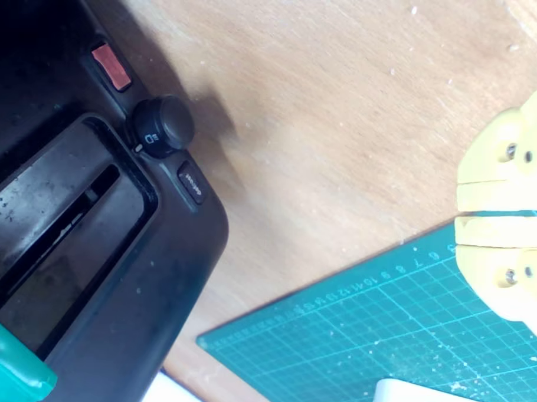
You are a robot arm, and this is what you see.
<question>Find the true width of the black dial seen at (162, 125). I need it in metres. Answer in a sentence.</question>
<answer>That'd be about 0.038 metres.</answer>
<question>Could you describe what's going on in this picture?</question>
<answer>A dark appliance with a slot in its top, a knob and a couple of buttons sits on a wooden surface, with a green gridded mat beside it. Pale yellow gripper fingers reach in from the right. Parts of a bright green object and some white items show along the left and bottom edges.</answer>
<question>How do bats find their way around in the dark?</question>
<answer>Many bats make high-pitched calls and listen for the echoes, which is called echolocation.</answer>
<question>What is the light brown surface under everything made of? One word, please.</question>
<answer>Wood</answer>
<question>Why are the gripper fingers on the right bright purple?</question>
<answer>They aren't purple; they're pale yellow.</answer>
